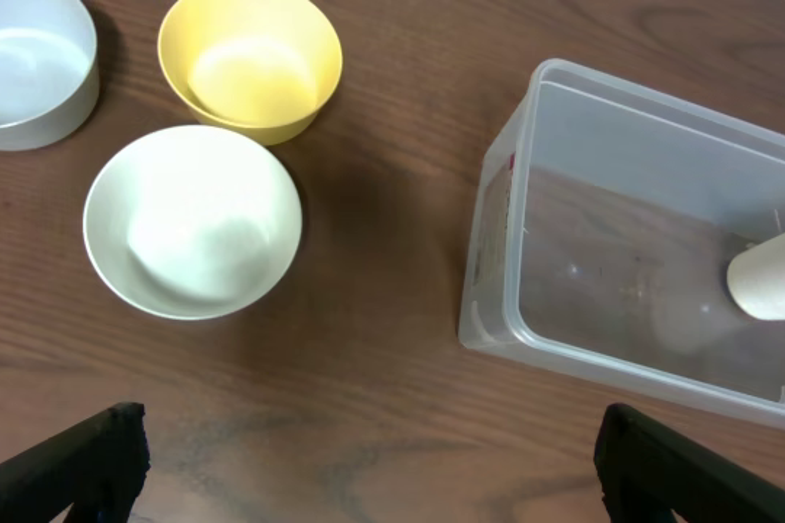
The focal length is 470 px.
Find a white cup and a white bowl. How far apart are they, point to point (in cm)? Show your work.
White cup: at (777, 275), depth ≈ 33.7 cm
White bowl: at (192, 208), depth ≈ 31.3 cm
Offset across the image ≈ 41.4 cm
Depth offset = 33.7 − 31.3 = 2.4 cm
Distance = √(offset across the image² + depth offset²) = √(41.4² + 2.4²) = 41.5 cm
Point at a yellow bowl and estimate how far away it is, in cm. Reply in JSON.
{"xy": [250, 53], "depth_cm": 36.0}
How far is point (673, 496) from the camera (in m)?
0.067
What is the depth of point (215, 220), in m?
0.315
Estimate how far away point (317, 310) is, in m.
0.317
